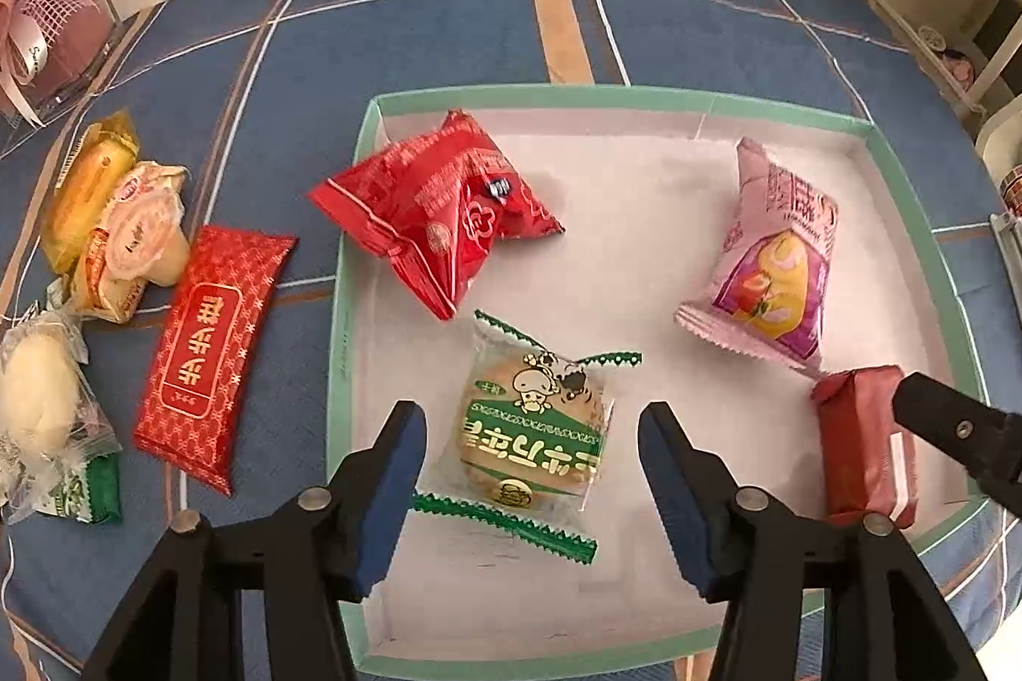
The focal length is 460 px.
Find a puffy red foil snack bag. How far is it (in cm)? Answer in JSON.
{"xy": [429, 205], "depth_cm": 14.3}
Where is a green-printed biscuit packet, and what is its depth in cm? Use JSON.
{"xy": [521, 463], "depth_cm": 13.4}
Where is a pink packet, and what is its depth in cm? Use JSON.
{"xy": [760, 305], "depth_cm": 15.0}
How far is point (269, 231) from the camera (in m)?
0.192
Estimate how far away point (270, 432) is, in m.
0.156
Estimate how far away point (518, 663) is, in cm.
11.1
